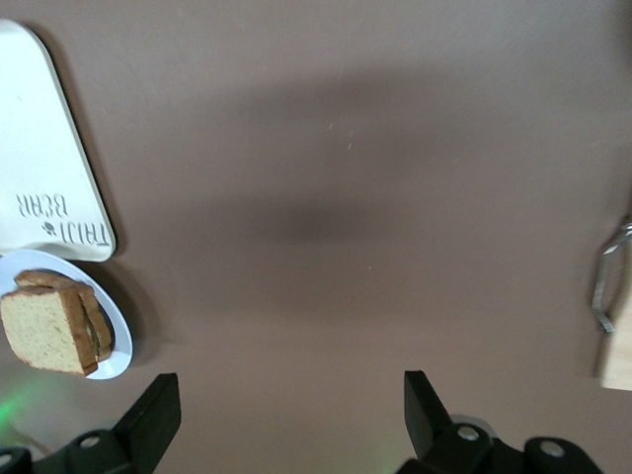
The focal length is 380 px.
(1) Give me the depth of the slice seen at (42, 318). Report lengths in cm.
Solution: 46.4
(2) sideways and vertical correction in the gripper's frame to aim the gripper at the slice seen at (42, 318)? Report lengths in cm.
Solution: 32.4 left and 7.3 down
